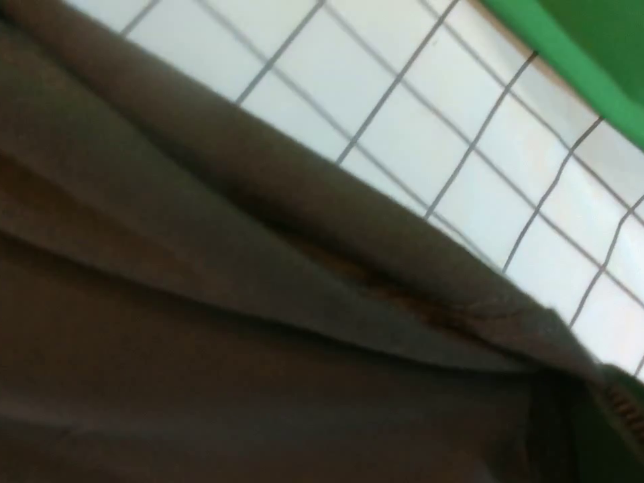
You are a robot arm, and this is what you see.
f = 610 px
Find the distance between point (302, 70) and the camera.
around 10.5 in

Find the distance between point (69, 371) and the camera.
around 8.3 in

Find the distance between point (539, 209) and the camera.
around 11.9 in

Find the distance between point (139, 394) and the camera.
around 8.4 in

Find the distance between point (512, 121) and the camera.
around 11.9 in

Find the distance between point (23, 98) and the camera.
around 7.8 in

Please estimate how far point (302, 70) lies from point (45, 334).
around 5.8 in

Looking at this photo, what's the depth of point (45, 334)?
around 8.3 in

